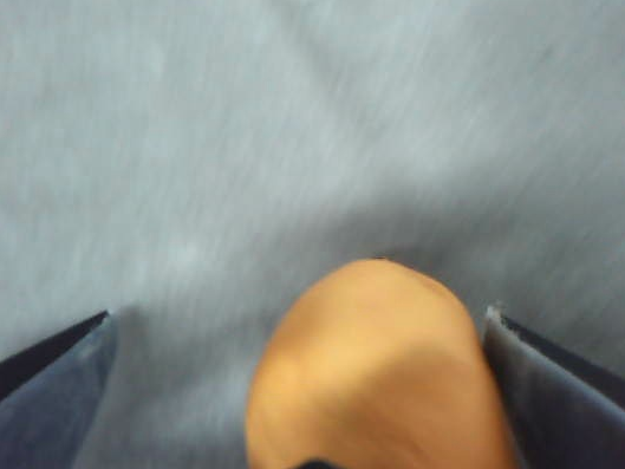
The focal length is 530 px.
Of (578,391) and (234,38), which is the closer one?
(578,391)

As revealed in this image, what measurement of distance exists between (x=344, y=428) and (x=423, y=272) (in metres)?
0.078

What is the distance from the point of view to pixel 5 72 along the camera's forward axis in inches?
5.22

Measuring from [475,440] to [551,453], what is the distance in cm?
2.2

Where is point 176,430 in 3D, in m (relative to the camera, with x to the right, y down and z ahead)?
(-0.035, 0.050, 0.138)

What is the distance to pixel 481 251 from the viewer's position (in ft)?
0.555

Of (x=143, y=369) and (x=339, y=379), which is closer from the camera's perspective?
(x=339, y=379)

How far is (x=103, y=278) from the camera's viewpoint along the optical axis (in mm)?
135

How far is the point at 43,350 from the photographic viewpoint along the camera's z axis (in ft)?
0.345

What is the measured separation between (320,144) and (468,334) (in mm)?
70

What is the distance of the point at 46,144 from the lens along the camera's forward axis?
0.134 metres

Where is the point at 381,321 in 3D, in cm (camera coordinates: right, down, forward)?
(1.4, 1.7, 10.7)

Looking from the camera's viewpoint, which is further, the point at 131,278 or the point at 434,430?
the point at 131,278

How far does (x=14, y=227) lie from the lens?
0.130 metres

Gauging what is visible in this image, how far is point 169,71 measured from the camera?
14.5 centimetres

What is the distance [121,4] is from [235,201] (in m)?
0.061

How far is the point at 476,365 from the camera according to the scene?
4.28 inches
